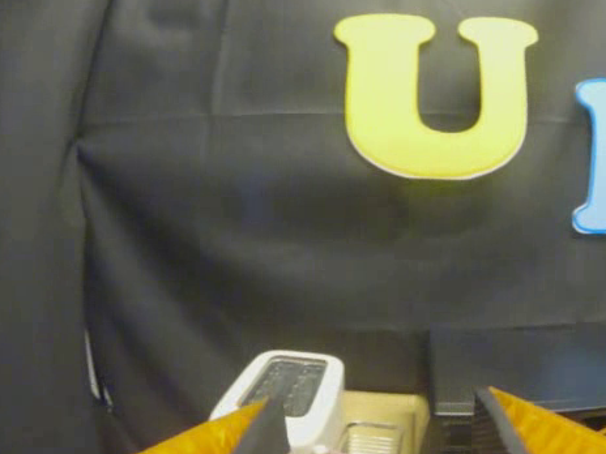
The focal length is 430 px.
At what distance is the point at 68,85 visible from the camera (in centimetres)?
60.8

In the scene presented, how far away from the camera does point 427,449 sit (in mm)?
383

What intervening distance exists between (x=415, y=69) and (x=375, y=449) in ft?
2.252

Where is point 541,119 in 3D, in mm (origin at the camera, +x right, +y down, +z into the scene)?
(401, -210, 605)

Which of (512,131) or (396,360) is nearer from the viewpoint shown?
(512,131)

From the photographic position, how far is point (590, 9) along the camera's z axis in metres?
0.547

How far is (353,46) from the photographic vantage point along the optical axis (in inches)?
25.76

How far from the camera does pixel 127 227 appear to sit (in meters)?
0.738

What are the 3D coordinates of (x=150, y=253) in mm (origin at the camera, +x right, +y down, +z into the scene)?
(-289, 58, 751)

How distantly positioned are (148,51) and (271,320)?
0.622 m

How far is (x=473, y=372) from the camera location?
17.68 inches

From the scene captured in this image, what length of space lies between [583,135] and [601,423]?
0.536m

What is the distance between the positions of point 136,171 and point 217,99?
20.6 cm

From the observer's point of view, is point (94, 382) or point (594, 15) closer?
point (594, 15)

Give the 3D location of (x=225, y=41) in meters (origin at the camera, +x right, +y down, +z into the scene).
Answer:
(-0.158, -0.394, 0.708)

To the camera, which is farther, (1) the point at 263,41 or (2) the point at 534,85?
(1) the point at 263,41

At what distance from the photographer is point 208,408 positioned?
2.620 feet

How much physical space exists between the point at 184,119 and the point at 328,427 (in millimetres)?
606

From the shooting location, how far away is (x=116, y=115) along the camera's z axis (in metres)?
0.698

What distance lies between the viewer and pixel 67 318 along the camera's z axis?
2.063 ft

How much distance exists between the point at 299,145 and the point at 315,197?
10.3 centimetres
